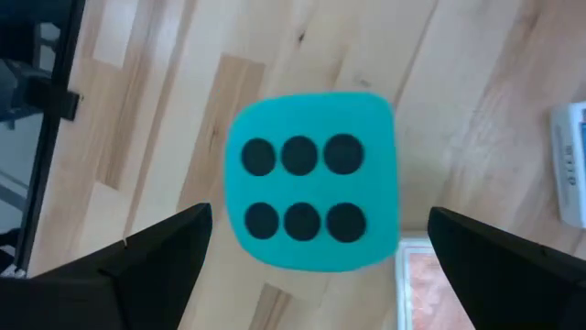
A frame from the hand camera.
Width of the large cyan dotted die greater than 3 centimetres? (yes/no) Yes.
So how far away from us is the large cyan dotted die in this picture? (Unit: centimeters) Leave out the unit. 11.9
